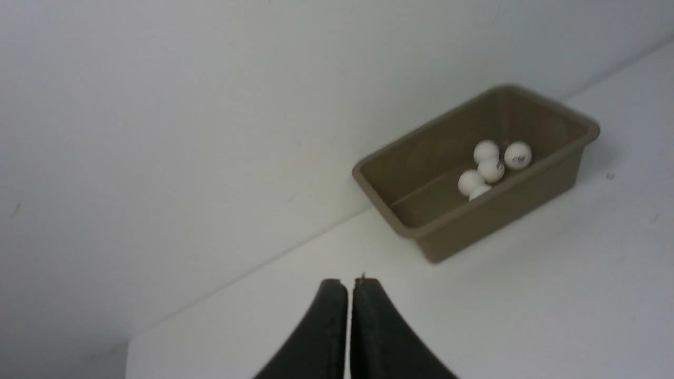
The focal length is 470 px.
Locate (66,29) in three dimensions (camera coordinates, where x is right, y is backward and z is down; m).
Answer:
(-0.320, -0.560, -0.195)

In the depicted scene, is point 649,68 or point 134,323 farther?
point 649,68

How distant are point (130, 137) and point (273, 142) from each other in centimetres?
19.5

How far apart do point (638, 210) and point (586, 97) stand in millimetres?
302

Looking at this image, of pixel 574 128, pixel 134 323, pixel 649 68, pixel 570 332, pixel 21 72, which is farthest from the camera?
pixel 649 68

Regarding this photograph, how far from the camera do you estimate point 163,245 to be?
2.401ft

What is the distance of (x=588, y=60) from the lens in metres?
0.837

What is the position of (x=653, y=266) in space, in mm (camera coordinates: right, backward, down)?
(359, -545, 81)

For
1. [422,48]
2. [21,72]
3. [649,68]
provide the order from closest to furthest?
[21,72] < [422,48] < [649,68]

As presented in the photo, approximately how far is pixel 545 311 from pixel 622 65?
56.0cm

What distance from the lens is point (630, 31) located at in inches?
32.94

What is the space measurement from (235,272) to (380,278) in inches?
10.27

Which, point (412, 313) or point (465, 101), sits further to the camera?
point (465, 101)

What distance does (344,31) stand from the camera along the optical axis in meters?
0.673

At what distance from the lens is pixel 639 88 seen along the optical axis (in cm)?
80.7

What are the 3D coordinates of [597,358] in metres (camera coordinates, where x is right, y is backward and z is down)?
(0.264, -0.487, 0.167)

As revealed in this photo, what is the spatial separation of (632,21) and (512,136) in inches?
11.71

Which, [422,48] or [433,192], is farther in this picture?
[433,192]

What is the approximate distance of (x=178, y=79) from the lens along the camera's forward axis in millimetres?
628

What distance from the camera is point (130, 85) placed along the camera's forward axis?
2.011 feet

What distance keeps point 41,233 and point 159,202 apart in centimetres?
16.0

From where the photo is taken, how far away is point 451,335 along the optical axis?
0.570 metres

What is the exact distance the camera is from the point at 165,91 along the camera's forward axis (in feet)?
2.070
